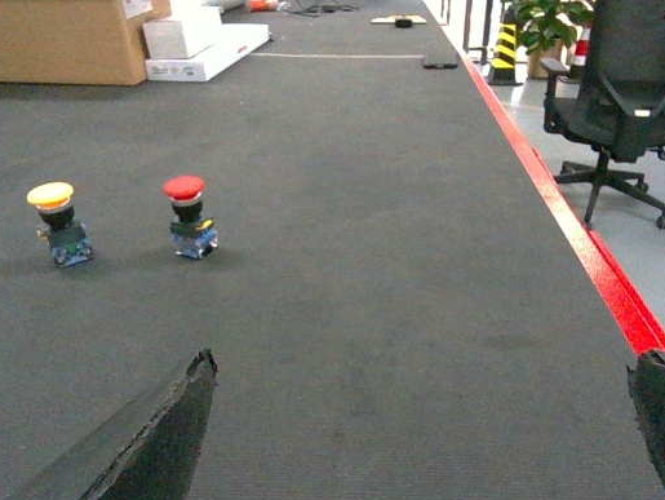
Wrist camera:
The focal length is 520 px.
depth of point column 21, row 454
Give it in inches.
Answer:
13.8 inches.
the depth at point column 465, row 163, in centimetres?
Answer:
76.7 centimetres.
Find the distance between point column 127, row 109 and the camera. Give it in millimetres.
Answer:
1035 millimetres.
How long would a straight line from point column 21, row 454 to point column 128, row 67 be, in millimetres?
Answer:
984 millimetres.
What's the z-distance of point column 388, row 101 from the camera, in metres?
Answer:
1.042 metres.
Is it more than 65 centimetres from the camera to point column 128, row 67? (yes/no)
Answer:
Yes.
